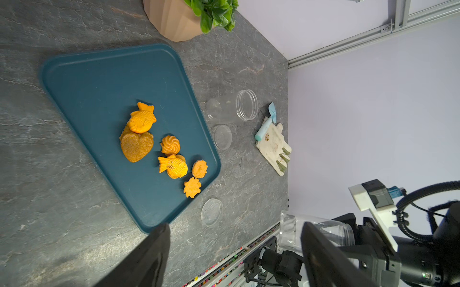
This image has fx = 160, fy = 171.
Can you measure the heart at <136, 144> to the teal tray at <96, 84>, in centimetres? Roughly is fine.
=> Roughly 10 centimetres.
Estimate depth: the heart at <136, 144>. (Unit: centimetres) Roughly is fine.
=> The heart at <136, 144> sits about 27 centimetres away.
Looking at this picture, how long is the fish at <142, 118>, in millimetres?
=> Estimated 54 millimetres.
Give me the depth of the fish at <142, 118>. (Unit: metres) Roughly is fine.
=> About 0.28 metres from the camera.
